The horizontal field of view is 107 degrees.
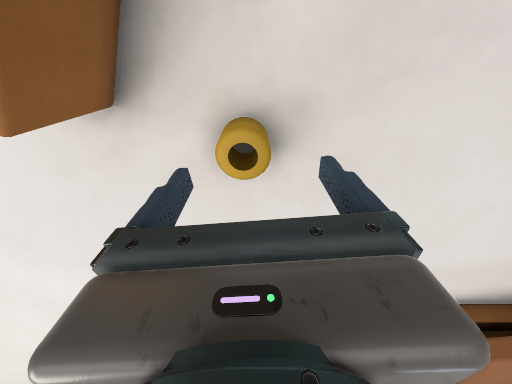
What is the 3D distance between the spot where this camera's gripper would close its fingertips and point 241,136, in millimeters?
67

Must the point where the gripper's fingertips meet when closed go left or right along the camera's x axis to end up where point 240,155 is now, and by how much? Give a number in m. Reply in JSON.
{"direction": "left", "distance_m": 0.021}

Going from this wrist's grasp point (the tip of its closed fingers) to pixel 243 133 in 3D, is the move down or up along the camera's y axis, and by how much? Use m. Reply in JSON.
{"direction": "up", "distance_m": 0.048}

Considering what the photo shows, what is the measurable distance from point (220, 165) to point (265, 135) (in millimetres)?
66

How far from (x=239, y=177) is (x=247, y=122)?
0.221ft

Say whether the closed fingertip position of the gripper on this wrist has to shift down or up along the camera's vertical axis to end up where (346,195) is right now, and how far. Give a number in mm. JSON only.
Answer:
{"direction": "down", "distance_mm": 19}

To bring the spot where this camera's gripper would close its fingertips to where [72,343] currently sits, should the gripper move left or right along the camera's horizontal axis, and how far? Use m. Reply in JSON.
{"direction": "left", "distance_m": 0.044}

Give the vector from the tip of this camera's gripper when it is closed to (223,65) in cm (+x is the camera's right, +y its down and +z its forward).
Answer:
(-3.6, -12.9, 5.5)

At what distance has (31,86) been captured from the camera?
13.7 centimetres

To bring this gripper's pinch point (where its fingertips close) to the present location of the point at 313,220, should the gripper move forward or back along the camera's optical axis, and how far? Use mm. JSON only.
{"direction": "back", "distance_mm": 87}

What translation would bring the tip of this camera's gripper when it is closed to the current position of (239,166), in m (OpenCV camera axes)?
(-0.020, -0.016, 0.079)

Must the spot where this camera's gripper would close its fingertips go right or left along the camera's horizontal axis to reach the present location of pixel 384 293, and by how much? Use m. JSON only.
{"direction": "right", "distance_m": 0.035}

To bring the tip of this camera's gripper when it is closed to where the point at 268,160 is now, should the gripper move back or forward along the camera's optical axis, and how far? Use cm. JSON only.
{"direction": "forward", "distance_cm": 6.7}

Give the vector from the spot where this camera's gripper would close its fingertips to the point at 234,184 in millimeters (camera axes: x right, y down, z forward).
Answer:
(-34, 5, 146)

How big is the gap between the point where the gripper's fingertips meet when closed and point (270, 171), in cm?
13.7

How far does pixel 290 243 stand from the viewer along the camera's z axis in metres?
0.067

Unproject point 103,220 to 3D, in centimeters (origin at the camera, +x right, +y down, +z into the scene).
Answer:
(-28.3, 5.3, 35.0)

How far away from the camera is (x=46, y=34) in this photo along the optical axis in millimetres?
133

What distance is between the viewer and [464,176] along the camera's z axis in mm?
306

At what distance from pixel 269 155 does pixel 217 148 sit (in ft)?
0.204
